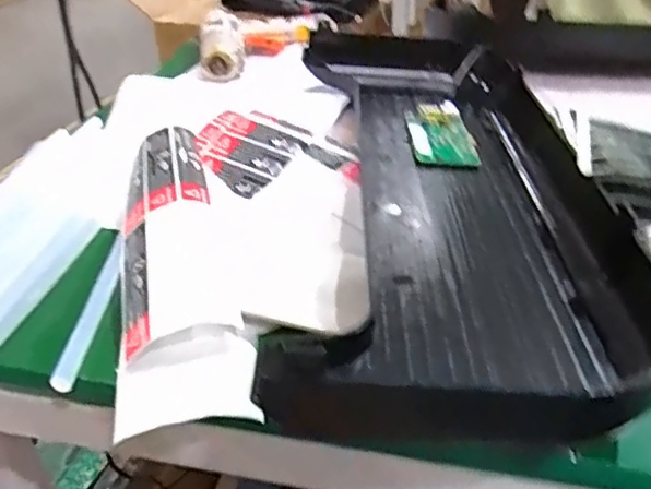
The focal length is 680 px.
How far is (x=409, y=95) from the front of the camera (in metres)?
0.606

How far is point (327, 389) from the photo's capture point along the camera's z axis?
247mm

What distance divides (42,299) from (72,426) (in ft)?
0.276

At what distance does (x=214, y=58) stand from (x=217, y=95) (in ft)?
0.129

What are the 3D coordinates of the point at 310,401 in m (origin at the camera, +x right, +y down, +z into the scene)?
(-0.005, 0.058, 0.251)

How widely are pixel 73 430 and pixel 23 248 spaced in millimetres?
121

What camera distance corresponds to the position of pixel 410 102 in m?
0.592

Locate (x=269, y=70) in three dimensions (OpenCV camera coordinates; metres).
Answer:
(-0.064, -0.198, 0.769)

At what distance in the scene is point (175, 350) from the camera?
1.226ft

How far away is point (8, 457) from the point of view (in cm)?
54.0

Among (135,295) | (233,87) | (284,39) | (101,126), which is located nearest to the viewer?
(135,295)

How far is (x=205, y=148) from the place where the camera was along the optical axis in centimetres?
56.1

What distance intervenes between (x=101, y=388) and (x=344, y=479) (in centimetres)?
14.2

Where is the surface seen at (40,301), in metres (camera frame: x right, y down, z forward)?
(-0.181, 0.036, 0.432)

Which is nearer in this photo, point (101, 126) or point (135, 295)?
point (135, 295)

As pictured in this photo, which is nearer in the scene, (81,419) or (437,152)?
(81,419)

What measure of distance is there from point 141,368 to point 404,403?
172 mm

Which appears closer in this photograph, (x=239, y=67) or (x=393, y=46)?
(x=393, y=46)

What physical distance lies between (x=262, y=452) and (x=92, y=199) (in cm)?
24.5

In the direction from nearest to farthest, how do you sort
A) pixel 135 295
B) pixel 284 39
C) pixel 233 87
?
1. pixel 135 295
2. pixel 233 87
3. pixel 284 39

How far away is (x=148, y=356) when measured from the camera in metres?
0.371

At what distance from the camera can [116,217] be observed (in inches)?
19.86

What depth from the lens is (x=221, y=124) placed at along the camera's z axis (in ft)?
1.840
